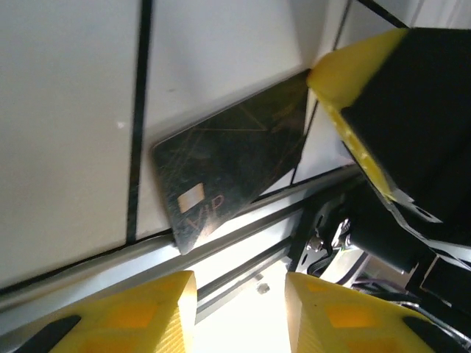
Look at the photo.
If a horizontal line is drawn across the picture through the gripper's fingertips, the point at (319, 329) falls below it.
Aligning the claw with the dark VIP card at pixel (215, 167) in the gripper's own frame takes 0.01 m to the left and 0.03 m up.
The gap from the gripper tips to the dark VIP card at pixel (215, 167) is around 0.04 m.
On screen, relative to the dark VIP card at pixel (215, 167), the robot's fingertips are lower.
